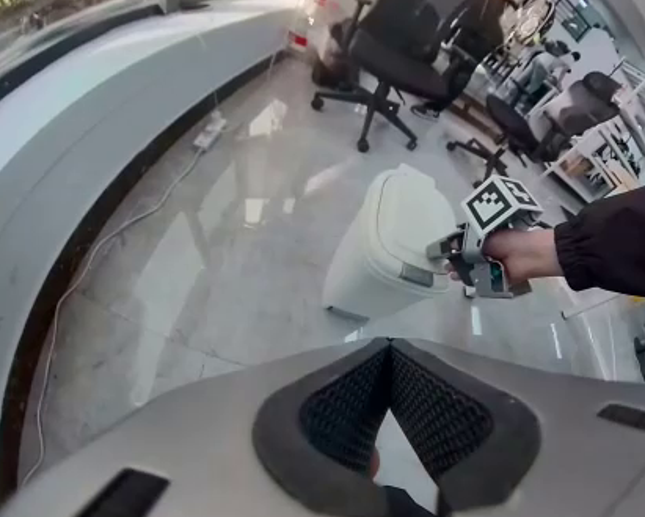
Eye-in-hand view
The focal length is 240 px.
How far does the spot at pixel x=460, y=297 lie from the point of view of this shot?

87.7cm

Along the viewing direction, how far away is the bin at pixel x=380, y=238?

40.2cm

For my depth test, please say which of the spot at pixel x=207, y=172 and the spot at pixel x=529, y=123 is the farther object.

The spot at pixel x=529, y=123

Check if the spot at pixel x=336, y=181 is closer to camera than the spot at pixel x=424, y=161. Write 1 for yes and 0 for no.

1

Determine the distance from the spot at pixel x=424, y=161 to the bin at pixel x=380, y=238.

110.0cm

What's the distance from my viewpoint to the spot at pixel x=397, y=121?

114.4cm

Let me know the depth of the spot at pixel x=339, y=128.

112.0cm

how far apart the spot at pixel x=460, y=297 and the spot at pixel x=397, y=121

99.7cm

